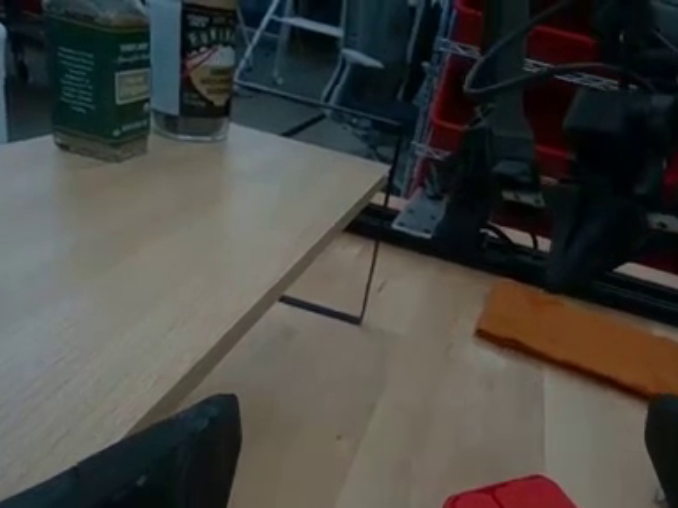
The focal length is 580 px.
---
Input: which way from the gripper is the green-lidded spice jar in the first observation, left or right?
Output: Left.
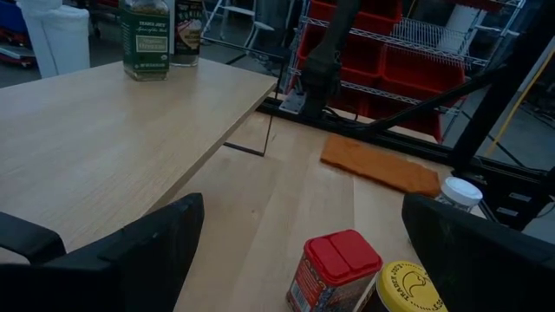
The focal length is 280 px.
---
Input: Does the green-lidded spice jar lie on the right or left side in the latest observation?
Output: Left.
